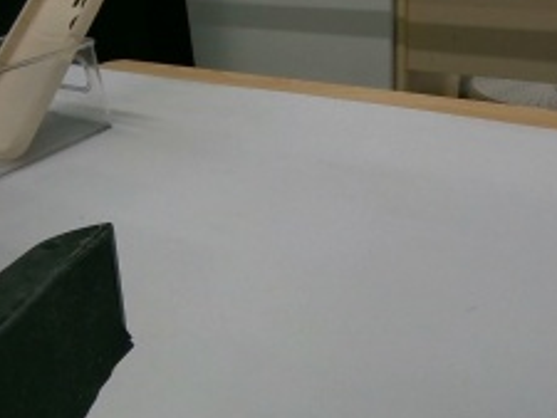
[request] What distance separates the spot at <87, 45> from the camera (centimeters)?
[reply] 43.2 cm
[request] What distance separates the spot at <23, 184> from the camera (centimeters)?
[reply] 39.1 cm
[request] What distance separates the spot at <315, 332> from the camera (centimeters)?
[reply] 23.3 cm
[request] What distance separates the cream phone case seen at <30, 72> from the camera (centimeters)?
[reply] 40.9 cm
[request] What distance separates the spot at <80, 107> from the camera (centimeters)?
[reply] 45.4 cm
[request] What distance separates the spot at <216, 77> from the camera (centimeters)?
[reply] 62.4 cm
